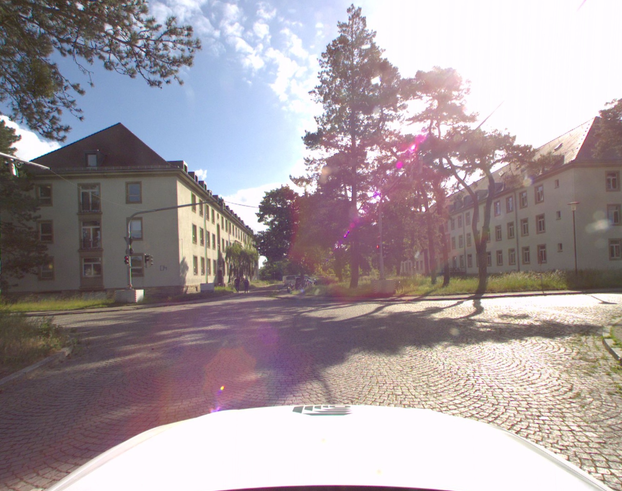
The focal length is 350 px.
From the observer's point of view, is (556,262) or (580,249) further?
(556,262)

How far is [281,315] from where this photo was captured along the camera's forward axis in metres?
13.8

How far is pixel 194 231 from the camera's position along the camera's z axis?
4044cm

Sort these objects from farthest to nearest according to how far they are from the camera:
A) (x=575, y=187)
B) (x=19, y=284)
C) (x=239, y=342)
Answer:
(x=575, y=187) → (x=19, y=284) → (x=239, y=342)

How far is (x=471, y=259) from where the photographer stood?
5907 centimetres

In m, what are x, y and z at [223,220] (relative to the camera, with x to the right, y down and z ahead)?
(-13.56, -3.69, 55.54)

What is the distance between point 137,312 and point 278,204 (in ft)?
90.5

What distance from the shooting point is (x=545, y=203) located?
40.7m

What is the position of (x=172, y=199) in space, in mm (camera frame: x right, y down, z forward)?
(-13298, -4267, 34854)

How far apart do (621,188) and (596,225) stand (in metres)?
4.58

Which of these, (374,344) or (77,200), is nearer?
(374,344)

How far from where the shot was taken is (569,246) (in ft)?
122

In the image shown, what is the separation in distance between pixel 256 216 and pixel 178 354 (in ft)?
124

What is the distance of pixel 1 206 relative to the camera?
27.5 m

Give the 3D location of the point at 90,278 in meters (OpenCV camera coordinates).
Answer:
(-20.97, 3.17, 33.97)

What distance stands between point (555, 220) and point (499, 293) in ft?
81.0

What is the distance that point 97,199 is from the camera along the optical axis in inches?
1513

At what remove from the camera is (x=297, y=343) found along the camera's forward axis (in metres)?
7.89

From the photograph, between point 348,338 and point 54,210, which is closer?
point 348,338

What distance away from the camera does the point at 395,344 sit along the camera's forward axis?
7430 millimetres

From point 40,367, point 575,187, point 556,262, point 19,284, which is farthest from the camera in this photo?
point 556,262

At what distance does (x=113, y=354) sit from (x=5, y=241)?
1119 inches

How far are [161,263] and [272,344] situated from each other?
97.4ft
